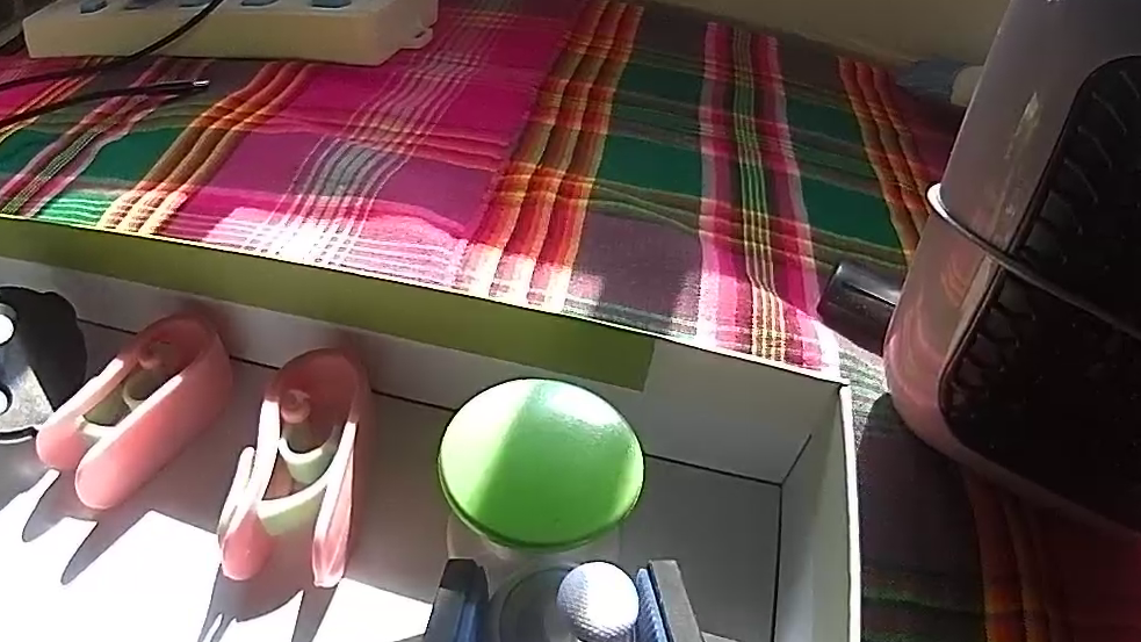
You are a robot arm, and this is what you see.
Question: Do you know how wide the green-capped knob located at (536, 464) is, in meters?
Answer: 0.034 meters.

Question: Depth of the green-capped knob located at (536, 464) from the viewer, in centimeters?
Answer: 11.6 centimeters.

